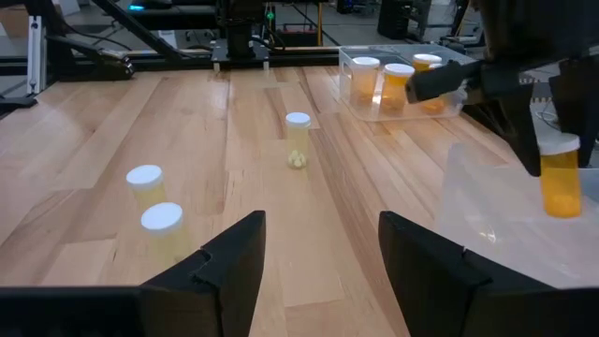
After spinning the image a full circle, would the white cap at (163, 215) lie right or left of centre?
left
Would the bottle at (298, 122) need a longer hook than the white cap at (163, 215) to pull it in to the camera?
yes
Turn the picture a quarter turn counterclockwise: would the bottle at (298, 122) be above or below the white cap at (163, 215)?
above
